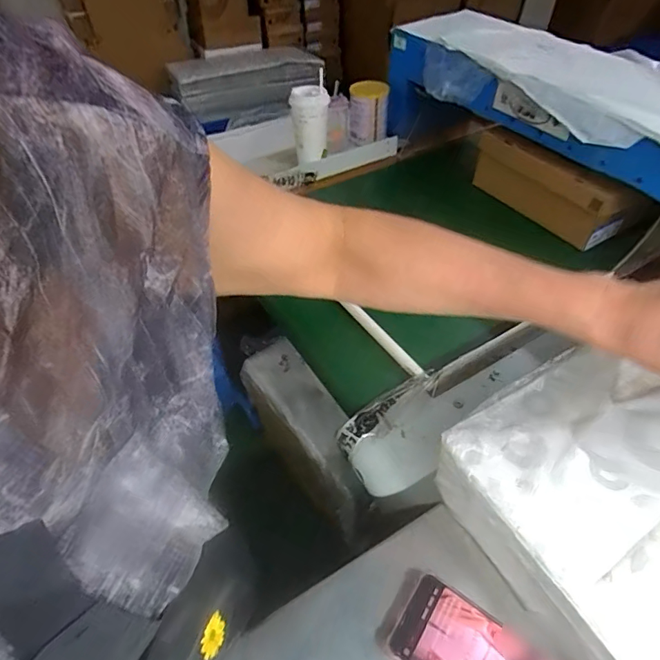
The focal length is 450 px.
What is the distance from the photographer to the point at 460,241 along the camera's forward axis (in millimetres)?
313

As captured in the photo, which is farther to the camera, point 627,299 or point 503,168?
point 503,168

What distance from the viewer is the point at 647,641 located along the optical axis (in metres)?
0.349

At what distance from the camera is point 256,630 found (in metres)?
0.408

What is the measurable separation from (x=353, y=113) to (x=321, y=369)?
0.727m

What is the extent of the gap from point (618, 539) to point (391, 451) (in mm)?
273

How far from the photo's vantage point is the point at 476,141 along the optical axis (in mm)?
1008

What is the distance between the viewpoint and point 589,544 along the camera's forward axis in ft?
1.288

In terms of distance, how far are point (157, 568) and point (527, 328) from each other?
2.112 ft

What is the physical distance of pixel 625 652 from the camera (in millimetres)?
345

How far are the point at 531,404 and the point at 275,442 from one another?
78.1 cm

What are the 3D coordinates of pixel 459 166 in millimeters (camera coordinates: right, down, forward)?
(298, -376, 1046)

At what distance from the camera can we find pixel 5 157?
0.138 metres

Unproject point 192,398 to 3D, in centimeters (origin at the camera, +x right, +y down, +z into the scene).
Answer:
(-6.6, 3.3, 21.8)

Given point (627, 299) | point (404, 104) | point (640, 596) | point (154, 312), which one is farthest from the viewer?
point (404, 104)

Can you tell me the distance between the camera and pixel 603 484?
0.424 m

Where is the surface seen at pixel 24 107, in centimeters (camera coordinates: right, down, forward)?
(-9.5, -6.9, 14.2)

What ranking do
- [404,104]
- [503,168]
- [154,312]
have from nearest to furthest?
[154,312] < [503,168] < [404,104]

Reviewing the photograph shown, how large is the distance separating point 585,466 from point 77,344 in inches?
17.37

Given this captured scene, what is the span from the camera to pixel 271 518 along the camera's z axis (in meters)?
1.157

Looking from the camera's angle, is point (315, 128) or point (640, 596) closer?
point (640, 596)

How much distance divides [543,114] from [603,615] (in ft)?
2.509

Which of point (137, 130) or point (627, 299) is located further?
point (627, 299)
